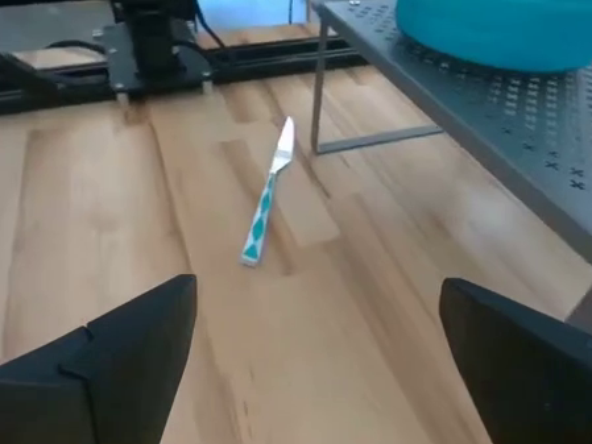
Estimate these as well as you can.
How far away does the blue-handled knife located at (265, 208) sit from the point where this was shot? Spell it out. Thirty-nine centimetres.
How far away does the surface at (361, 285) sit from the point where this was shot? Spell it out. Thirty-five centimetres.
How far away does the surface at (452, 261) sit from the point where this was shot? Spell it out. Thirty-seven centimetres.
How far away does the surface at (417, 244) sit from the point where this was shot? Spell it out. Thirty-eight centimetres.
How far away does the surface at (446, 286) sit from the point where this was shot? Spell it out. Eleven centimetres.
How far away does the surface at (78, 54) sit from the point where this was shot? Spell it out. Sixty-one centimetres.
